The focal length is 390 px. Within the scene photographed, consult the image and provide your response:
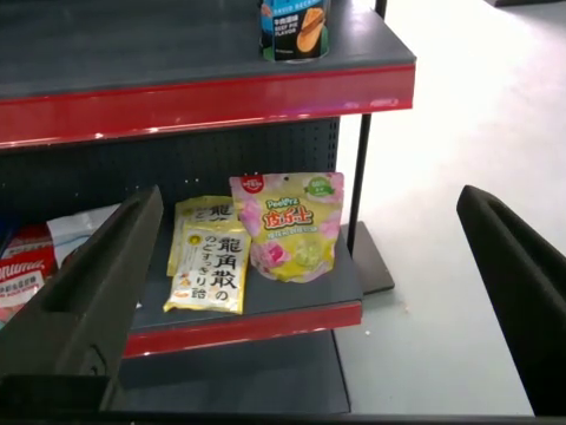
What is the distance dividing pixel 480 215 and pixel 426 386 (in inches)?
46.34

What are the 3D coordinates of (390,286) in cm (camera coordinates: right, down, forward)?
(36.8, 25.2, 132.2)

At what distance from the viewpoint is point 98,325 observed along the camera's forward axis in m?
0.08

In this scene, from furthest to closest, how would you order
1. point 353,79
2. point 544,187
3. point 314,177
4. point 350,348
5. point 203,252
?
point 544,187 → point 350,348 → point 203,252 → point 314,177 → point 353,79

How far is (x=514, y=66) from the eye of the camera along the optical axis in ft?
7.82

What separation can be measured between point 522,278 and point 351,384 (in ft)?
3.73

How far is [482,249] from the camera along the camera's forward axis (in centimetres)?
11.3

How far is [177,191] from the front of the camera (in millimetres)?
833

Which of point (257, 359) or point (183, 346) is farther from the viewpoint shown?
point (257, 359)

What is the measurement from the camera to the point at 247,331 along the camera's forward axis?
0.66 meters

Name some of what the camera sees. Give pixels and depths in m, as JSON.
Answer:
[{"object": "yellow bag", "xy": [211, 255], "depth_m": 0.712}, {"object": "pink bag", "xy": [285, 224], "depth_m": 0.629}]

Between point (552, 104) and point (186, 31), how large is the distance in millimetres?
2334

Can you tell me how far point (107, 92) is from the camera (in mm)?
330

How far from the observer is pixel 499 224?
0.350 feet

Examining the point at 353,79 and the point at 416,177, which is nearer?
the point at 353,79

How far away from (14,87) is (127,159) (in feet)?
1.41

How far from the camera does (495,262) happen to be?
10.6 cm

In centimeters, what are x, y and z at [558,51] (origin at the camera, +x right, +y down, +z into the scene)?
(178.5, -104.4, 252.9)
